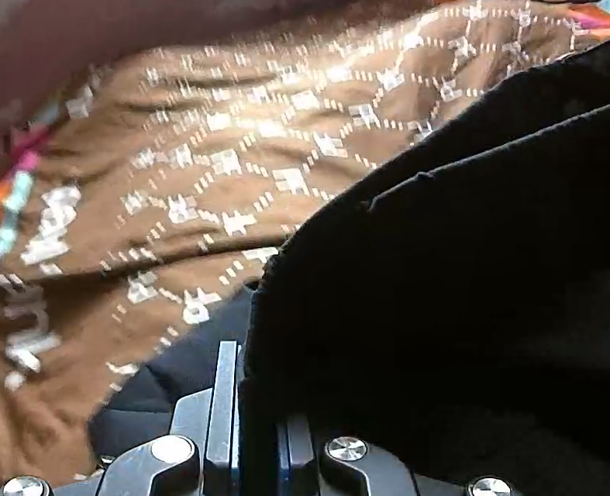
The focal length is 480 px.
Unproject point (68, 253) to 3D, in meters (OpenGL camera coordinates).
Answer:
(-0.242, -0.007, -0.446)

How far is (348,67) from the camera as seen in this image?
559 millimetres

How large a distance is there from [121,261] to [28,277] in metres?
0.138

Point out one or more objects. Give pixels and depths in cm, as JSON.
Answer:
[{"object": "patterned bedspread", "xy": [243, 144], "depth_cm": 47.0}]

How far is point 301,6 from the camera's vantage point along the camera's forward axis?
1040 millimetres

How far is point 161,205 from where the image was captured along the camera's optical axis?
0.434 meters

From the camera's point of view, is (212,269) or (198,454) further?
(212,269)

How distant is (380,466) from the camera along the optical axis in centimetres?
7.6

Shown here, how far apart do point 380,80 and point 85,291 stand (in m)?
0.396

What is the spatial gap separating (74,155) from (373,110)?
483mm

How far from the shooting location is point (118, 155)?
0.625m

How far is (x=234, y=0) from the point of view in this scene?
105.2 centimetres

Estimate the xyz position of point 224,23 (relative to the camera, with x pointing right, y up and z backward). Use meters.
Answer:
(-0.190, 0.560, -1.080)

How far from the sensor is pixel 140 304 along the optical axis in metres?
0.342

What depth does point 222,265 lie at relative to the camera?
34.5cm

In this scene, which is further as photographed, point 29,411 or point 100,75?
point 100,75

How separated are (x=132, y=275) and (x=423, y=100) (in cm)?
35.1
